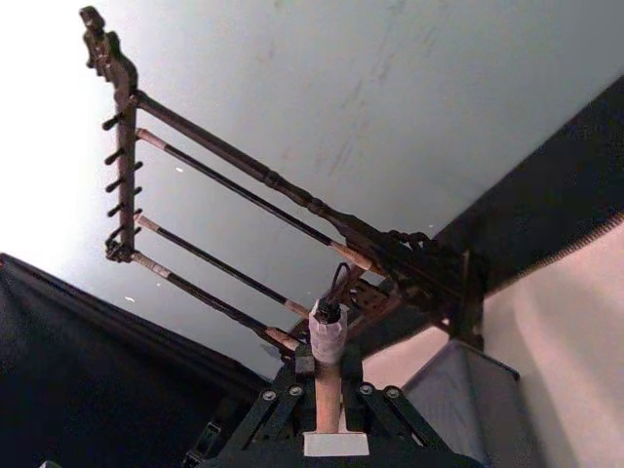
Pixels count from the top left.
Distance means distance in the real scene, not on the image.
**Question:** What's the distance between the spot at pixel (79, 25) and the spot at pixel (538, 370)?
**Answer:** 58.7 centimetres

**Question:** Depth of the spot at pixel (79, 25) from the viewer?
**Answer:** 46.4 centimetres

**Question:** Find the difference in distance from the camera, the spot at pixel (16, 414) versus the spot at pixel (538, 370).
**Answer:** 66.2 centimetres

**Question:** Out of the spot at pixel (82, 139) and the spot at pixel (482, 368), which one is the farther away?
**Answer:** the spot at pixel (82, 139)

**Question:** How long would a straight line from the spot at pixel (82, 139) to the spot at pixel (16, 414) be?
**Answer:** 71.2 centimetres

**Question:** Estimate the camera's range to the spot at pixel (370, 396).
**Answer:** 13.5 centimetres

